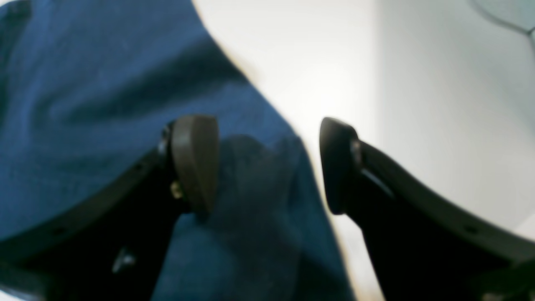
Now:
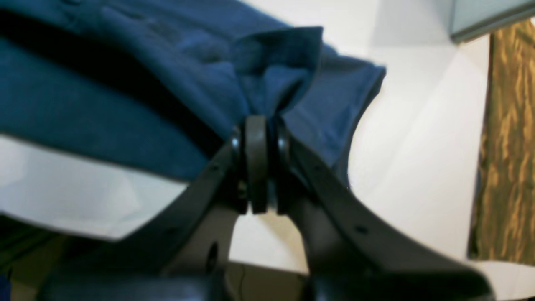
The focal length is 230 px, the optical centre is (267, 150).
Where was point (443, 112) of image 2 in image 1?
out of view
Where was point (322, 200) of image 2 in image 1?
on the gripper
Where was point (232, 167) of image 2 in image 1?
on the gripper
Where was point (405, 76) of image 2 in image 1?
out of view
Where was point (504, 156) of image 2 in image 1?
out of view
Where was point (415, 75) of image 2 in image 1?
out of view
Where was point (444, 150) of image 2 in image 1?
out of view
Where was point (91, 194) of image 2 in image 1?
out of view
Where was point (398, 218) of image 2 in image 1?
out of view
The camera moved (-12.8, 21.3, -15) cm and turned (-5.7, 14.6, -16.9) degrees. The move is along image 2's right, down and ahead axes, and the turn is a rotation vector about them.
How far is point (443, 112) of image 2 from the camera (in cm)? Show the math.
In image 1: out of view, so can't triangulate
Estimated depth ~ 31.9 cm
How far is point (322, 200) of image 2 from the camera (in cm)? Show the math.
In image 1: it moves with the camera, so can't triangulate
Estimated depth ~ 6.8 cm
